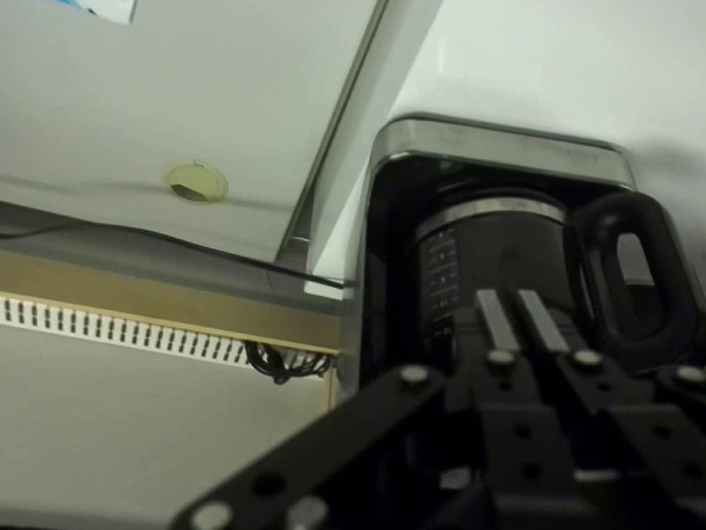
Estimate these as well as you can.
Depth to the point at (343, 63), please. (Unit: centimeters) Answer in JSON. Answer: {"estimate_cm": 59.0}
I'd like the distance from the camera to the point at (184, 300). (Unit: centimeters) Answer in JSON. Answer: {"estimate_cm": 70.4}
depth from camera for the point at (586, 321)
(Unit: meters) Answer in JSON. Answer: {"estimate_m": 0.358}
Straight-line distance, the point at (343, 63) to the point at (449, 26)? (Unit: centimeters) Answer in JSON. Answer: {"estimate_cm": 21.8}
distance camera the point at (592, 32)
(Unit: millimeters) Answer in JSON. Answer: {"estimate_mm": 381}
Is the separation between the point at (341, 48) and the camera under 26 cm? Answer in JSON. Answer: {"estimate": false}
